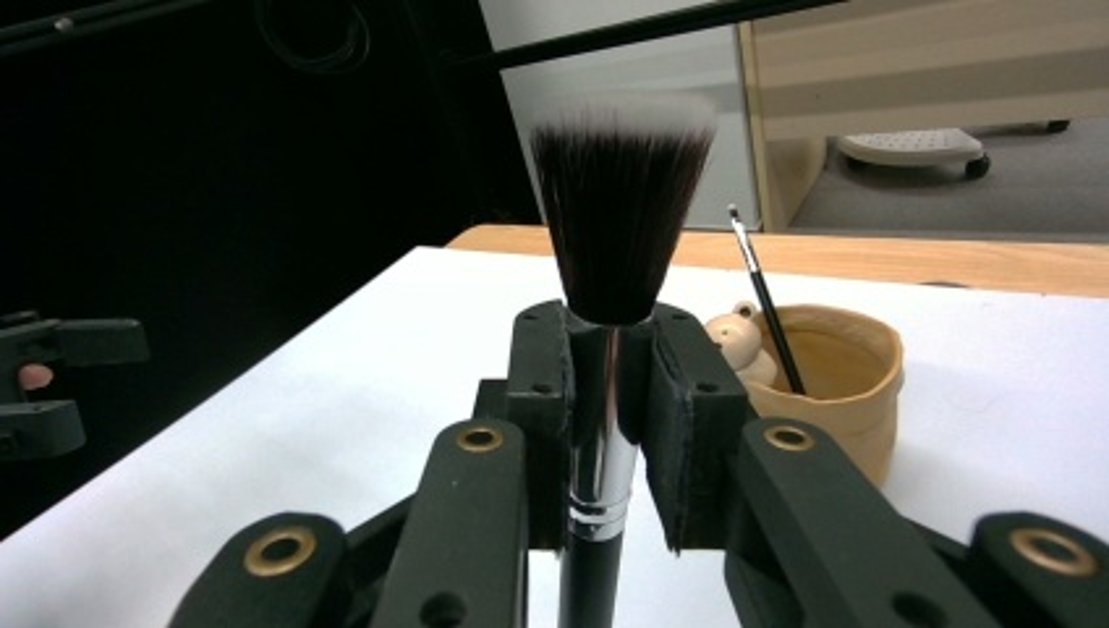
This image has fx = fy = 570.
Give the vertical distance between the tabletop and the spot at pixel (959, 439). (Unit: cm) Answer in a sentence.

Measured up from the tabletop, the spot at pixel (959, 439) is at 0.0 centimeters.

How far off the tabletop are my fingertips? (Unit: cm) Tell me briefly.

The fingertips are 18.4 centimeters off the tabletop.

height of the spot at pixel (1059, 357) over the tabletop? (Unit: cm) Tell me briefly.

The spot at pixel (1059, 357) is 0.0 centimeters above the tabletop.

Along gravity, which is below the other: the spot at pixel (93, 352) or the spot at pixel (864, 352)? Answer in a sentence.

Of the spot at pixel (93, 352) and the spot at pixel (864, 352), the spot at pixel (864, 352) is lower.

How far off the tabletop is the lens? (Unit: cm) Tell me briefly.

The lens's height over the tabletop is 24.8 centimeters.

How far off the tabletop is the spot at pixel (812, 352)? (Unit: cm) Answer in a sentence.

Relative to the tabletop, the height of the spot at pixel (812, 352) is 5.1 centimeters.

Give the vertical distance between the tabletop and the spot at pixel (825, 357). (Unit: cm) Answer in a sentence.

Relative to the tabletop, the height of the spot at pixel (825, 357) is 4.9 centimeters.

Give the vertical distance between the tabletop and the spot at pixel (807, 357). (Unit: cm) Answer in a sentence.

Measured up from the tabletop, the spot at pixel (807, 357) is at 4.8 centimeters.

